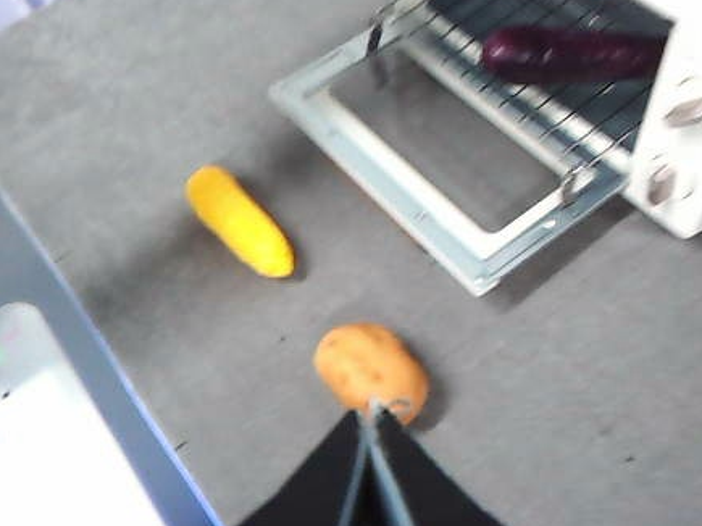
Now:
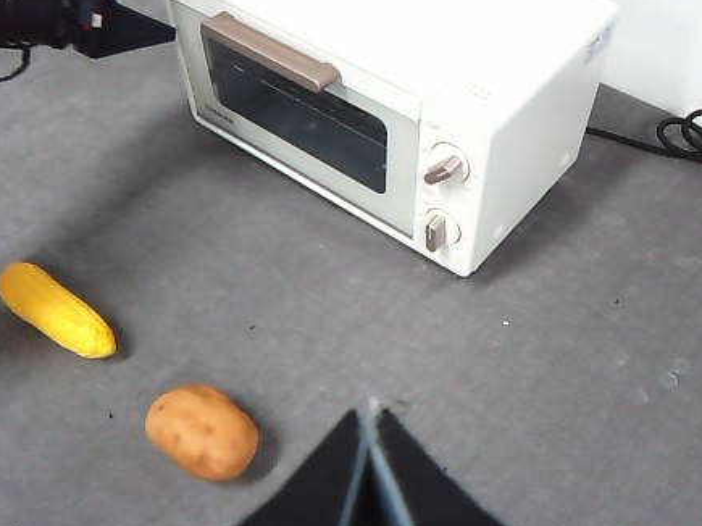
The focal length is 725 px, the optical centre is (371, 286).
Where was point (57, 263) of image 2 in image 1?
[244, 169]
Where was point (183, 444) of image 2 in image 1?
[350, 386]
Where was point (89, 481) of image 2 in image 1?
[256, 402]
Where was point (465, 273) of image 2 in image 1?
[687, 235]
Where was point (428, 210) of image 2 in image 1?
[655, 157]
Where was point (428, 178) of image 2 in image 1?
[669, 120]
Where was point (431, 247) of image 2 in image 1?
[653, 200]
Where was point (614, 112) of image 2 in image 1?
out of view
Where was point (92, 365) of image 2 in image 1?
[269, 283]
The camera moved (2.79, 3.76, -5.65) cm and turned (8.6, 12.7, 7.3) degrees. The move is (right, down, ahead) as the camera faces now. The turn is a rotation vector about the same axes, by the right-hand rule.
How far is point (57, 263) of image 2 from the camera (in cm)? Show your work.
Match in image 1: (244, 169)
Lens distortion: small
Without the rotation = (244, 169) rotated by (-8.6, -12.7, -7.3) degrees = (63, 303)
Parallax in y = 303 - 263 = 40 px
Pixels from centre = 303 - 286 = 17 px
Depth = (focal length * move down - pixels from centre * move ahead) / parallax = (725 * 3.76 - 17 * (-5.65)) / 40 = (2726 - (-96.05)) / 40 = 2822.05 / 40 = 70.6 cm
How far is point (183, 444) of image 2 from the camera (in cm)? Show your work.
Match in image 1: (350, 386)
Lens distortion: small
Without the rotation = (350, 386) rotated by (-8.6, -12.7, -7.3) degrees = (203, 518)
Parallax in y = 518 - 444 = 74 px
Pixels from centre = 518 - 286 = 232 px
Depth = (focal length * move down - pixels from centre * move ahead) / parallax = (725 * 3.76 - 232 * (-5.65)) / 74 = (2726 - (-1310.8)) / 74 = 4036.8 / 74 = 54.6 cm
